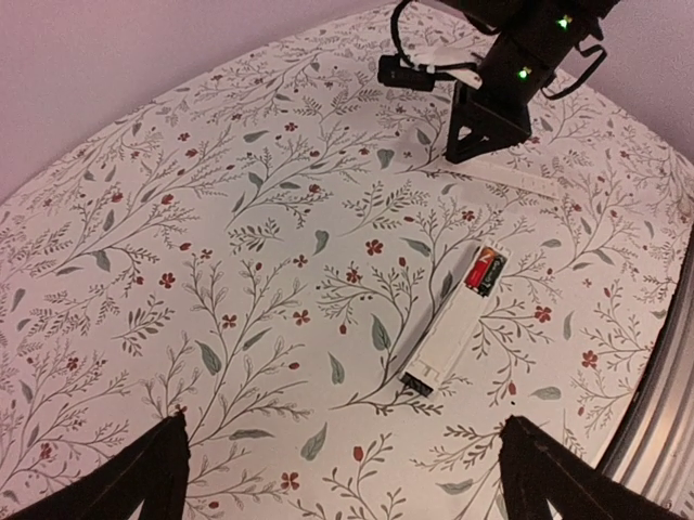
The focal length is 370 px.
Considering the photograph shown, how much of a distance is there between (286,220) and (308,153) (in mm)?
97

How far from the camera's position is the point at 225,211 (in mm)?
364

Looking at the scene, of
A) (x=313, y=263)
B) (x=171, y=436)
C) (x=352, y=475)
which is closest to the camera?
(x=171, y=436)

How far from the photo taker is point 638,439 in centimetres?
22.8

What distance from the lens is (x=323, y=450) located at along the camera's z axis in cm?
24.6

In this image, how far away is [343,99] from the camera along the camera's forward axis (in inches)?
18.29

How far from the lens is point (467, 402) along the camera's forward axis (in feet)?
0.858

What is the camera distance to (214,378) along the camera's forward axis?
0.274 metres

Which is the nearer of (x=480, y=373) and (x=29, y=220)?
(x=480, y=373)

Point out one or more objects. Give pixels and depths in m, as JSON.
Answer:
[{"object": "batteries", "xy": [486, 270], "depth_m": 0.300}]

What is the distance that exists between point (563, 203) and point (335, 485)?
0.367 meters

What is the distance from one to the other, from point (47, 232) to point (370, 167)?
40.4 cm

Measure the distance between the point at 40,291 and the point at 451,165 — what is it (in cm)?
48.5

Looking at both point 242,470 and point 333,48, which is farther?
point 333,48

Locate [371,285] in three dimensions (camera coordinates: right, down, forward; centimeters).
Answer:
(2.4, 2.6, 31.8)

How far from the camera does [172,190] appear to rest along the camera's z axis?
382mm

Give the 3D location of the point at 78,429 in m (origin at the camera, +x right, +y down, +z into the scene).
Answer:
(-0.233, 0.153, 0.242)

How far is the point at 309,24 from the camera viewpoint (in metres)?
0.615
